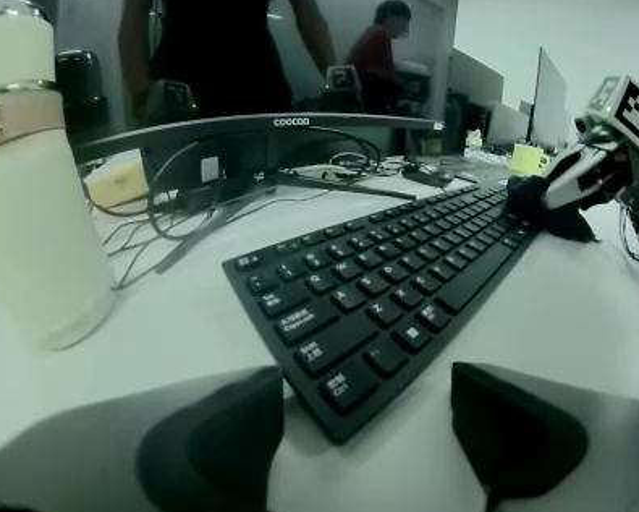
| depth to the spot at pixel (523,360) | 10.4 centimetres |
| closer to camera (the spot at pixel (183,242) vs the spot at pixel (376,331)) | the spot at pixel (376,331) |
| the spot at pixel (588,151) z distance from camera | 16.7 centimetres |
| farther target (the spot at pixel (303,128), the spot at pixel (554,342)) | the spot at pixel (303,128) |
